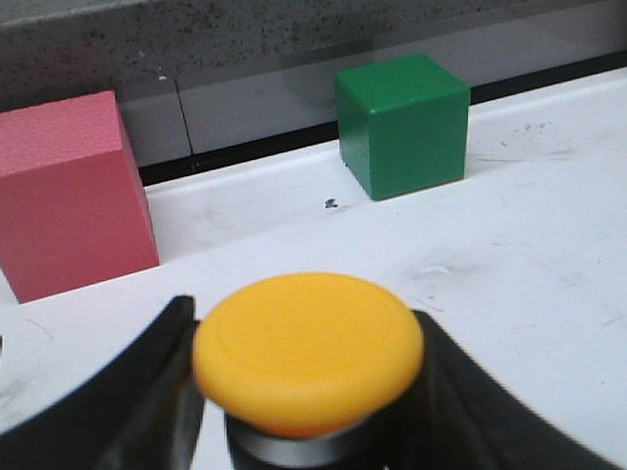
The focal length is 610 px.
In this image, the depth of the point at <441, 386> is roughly 4 in.
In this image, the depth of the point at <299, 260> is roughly 10 in.
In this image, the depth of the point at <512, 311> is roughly 9 in.
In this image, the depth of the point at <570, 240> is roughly 10 in.
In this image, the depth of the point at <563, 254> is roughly 10 in.
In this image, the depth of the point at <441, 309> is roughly 9 in.
